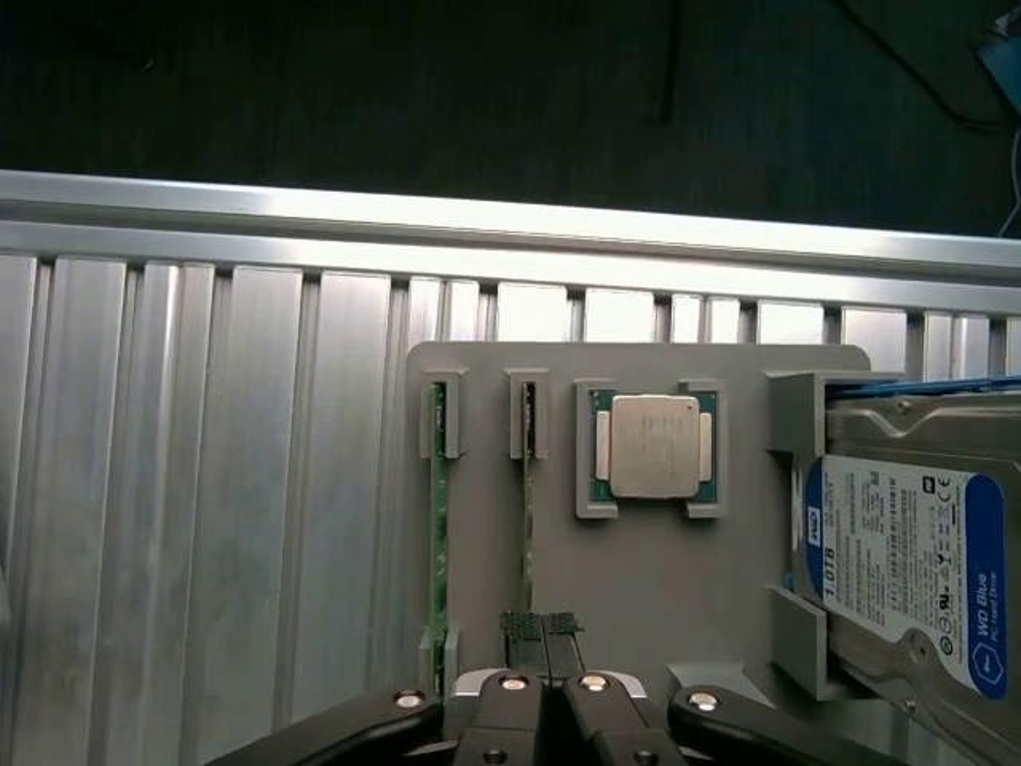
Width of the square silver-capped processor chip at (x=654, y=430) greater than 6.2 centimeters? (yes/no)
no

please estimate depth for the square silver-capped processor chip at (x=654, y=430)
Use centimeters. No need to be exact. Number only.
26

